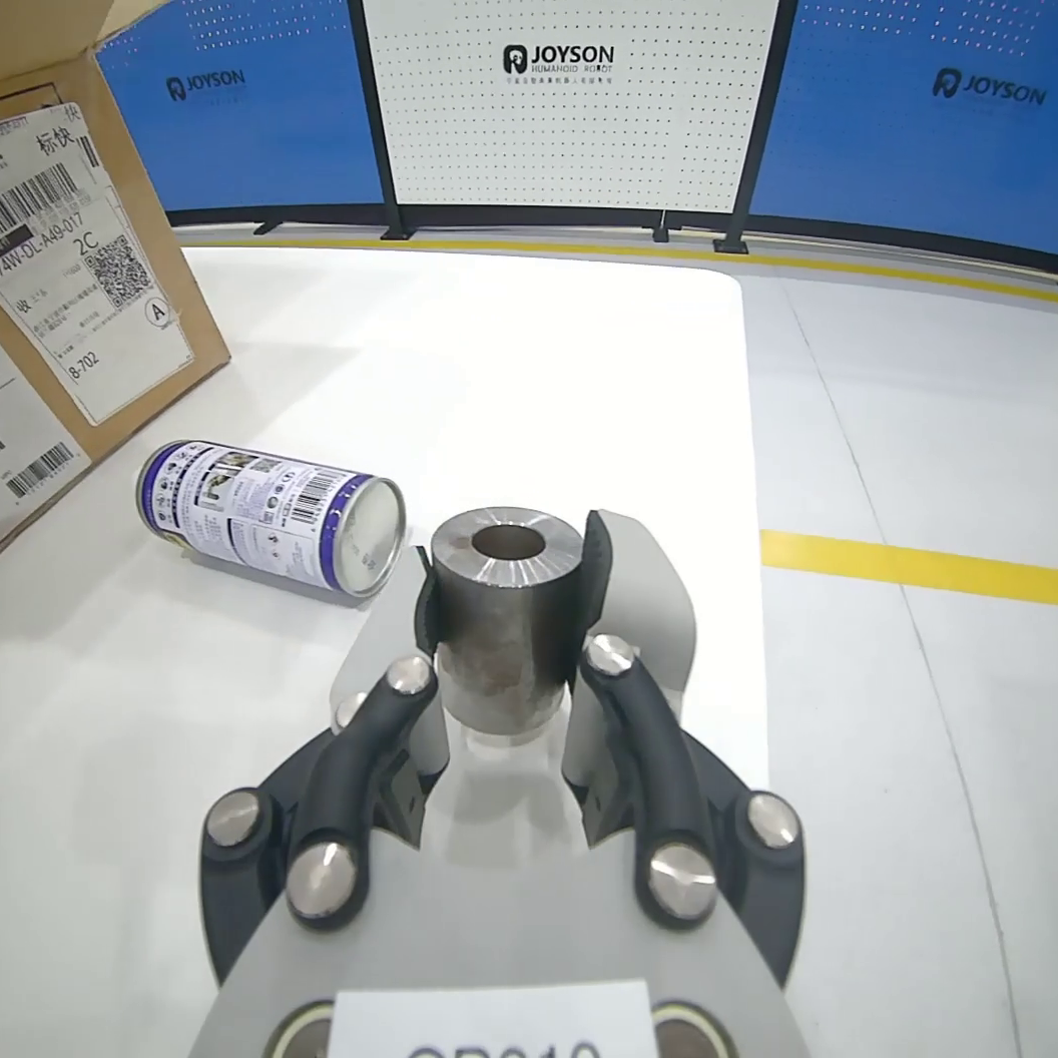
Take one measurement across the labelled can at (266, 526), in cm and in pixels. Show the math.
Actual size ≈ 4.2 cm
Opposite edges: (256, 571), (284, 457)
Size in the image = sqrt((284 - 256)^2 + (571 - 457)^2) = 117 px
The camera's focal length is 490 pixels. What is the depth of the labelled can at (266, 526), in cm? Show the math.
Distance from the camera = focal length * actual size / size in the image = 490 * 4.2 / 117 = 17.6 cm
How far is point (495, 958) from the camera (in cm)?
5.2
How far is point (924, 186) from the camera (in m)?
1.70
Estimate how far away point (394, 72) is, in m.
1.78
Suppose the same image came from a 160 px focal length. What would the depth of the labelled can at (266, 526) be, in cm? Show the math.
Distance from the camera = focal length * actual size / size in the image = 160 * 4.2 / 117 = 5.7 cm
